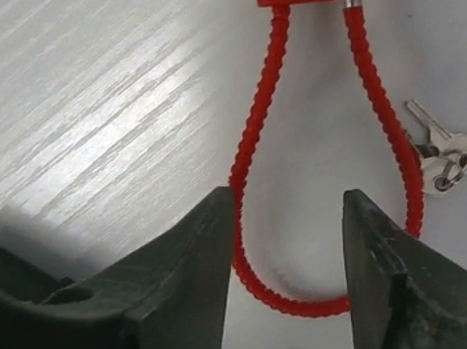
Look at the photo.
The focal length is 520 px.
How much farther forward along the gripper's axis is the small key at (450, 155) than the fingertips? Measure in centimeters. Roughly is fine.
2 cm.
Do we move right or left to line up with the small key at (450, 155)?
Right.
